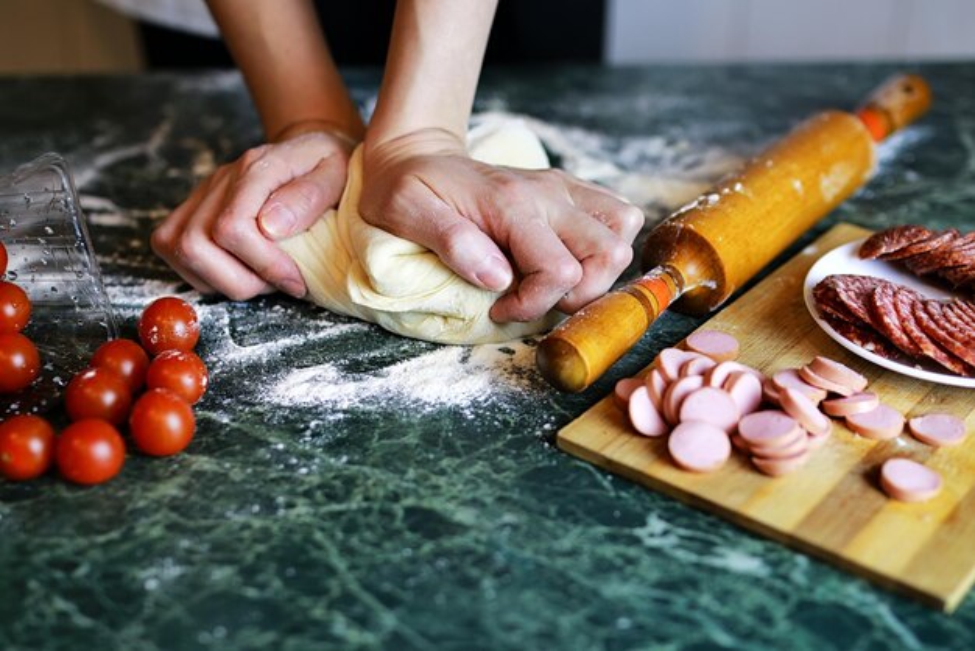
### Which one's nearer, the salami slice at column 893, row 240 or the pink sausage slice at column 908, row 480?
Should be the pink sausage slice.

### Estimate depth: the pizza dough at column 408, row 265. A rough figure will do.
I'd estimate 35 inches.

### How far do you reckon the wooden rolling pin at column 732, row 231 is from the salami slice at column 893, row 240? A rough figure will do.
Roughly 4 inches in a straight line.

